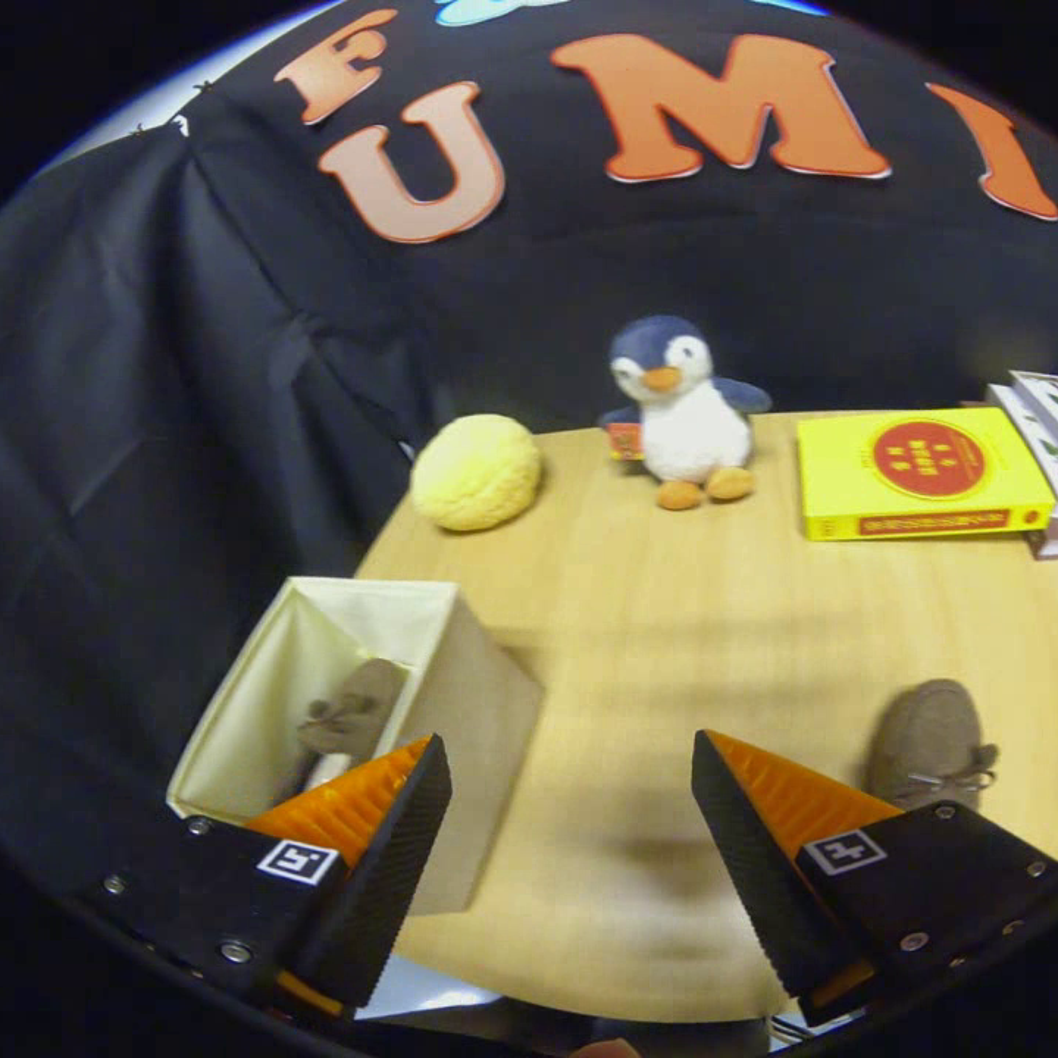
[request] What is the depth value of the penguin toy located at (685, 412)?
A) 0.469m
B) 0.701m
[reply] A
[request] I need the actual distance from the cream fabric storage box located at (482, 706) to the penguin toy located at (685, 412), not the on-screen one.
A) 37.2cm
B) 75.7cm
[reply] A
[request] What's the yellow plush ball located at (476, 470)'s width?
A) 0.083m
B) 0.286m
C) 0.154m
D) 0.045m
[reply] C
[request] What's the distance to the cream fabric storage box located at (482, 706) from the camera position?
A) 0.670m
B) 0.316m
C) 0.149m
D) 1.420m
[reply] B
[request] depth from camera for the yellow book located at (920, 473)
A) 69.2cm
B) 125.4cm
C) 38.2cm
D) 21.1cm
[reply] C
